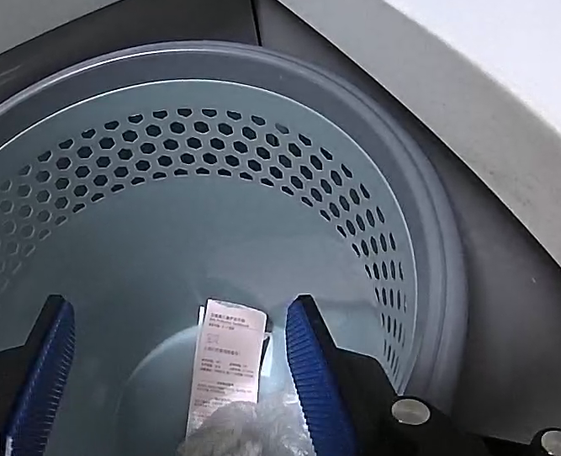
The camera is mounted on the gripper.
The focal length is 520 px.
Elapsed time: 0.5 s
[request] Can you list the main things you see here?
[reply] I see a grey-blue bin with a white printed label and some crumpled clear plastic in it, two blue-and-black gripper fingers, and part of a pale surface at the upper right.
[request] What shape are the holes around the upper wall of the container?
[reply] The holes are roughly hexagonal, like a honeycomb.
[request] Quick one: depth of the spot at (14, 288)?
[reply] 29.0 centimetres
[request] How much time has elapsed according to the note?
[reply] The elapsed time is 0.5 s.
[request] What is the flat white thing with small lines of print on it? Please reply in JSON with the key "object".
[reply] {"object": "printed paper label or slip"}
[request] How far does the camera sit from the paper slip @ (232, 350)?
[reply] 39.6 centimetres
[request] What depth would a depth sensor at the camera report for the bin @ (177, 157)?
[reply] 30.6 centimetres
